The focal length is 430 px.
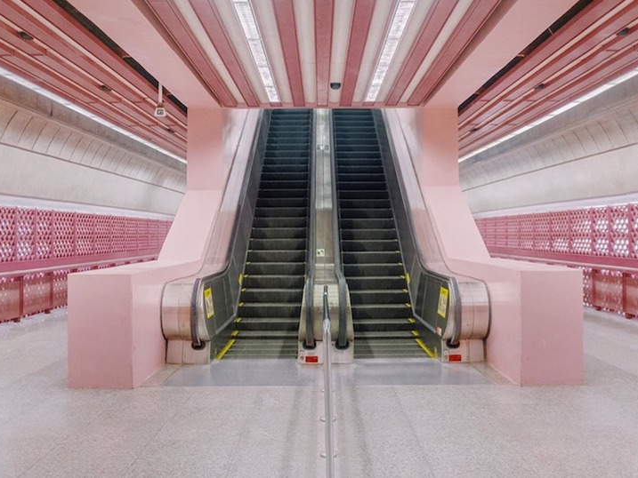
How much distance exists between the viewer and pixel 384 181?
8059 millimetres

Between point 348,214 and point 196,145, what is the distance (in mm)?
2661

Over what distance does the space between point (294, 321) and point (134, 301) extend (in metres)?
2.12

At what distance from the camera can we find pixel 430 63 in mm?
4762

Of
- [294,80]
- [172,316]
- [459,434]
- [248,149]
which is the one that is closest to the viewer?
[459,434]

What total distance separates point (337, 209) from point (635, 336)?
14.6 feet

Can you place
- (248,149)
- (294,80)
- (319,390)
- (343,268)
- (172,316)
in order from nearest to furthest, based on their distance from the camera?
1. (319,390)
2. (172,316)
3. (294,80)
4. (343,268)
5. (248,149)

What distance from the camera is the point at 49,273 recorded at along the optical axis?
24.2ft

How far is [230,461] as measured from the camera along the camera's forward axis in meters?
2.48

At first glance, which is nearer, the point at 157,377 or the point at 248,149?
the point at 157,377

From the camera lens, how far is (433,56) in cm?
458

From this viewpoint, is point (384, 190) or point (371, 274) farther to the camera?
point (384, 190)

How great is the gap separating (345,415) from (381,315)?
2.54 meters

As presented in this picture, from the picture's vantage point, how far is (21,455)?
8.33 feet

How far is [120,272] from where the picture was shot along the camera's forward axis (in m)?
3.78

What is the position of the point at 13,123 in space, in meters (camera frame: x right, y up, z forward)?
(-4.90, 1.85, 7.00)

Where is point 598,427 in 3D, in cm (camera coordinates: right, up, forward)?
(186, -126, 286)

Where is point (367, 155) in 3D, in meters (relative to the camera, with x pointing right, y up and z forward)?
(0.98, 1.72, 8.84)

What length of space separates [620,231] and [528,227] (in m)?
3.40

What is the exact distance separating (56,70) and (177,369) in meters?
3.60

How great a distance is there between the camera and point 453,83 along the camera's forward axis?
516 cm

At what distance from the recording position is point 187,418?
10.0 feet

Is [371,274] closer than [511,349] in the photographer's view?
No
